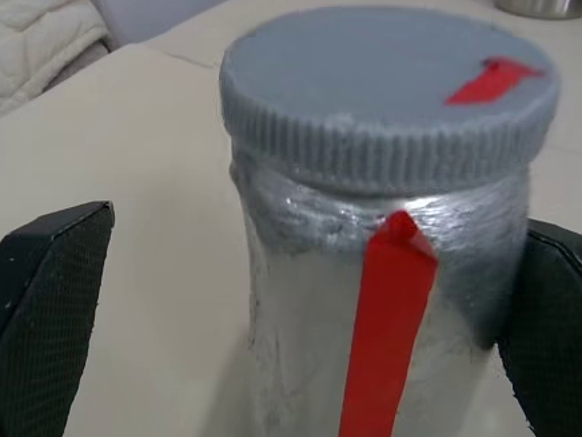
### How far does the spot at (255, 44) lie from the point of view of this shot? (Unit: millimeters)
79 millimeters

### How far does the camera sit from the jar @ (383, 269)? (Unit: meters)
0.071 meters

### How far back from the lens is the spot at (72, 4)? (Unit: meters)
0.783 meters

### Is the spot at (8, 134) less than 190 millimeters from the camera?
no

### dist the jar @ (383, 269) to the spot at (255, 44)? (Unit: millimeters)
38 millimeters

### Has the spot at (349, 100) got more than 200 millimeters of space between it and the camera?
no

